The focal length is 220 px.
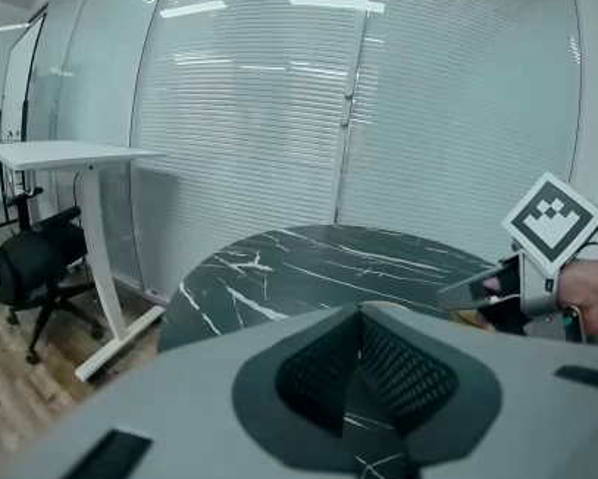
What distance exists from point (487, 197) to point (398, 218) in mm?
374

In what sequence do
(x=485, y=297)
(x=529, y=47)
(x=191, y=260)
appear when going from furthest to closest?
(x=191, y=260)
(x=529, y=47)
(x=485, y=297)

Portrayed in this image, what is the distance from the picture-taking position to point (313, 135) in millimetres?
768

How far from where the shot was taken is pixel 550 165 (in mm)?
510

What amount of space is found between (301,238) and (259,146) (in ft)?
1.47

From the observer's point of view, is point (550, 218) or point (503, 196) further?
point (503, 196)

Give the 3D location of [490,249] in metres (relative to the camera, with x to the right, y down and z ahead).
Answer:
(0.780, 0.077, 0.717)

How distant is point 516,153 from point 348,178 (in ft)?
2.29

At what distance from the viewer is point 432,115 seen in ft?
2.01

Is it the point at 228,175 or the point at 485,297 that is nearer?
the point at 485,297

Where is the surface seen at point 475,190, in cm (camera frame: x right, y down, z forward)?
(66.7, -16.6, 65.9)

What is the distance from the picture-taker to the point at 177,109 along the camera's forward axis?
2.885ft

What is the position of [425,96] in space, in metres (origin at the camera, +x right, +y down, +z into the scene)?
(0.439, -0.511, 0.596)

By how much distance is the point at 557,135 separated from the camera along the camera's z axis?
45.2cm

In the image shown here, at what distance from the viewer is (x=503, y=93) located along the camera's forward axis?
48.6cm

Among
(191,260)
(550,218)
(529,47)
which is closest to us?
(550,218)

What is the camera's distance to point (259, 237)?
0.63 meters

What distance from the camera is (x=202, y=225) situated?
1.04 metres

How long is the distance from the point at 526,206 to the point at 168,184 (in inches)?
48.71

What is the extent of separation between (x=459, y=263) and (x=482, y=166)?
43.1 cm

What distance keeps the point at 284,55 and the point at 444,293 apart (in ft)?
3.05

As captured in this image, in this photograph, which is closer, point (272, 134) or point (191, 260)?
point (272, 134)

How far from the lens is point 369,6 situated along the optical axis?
523 mm
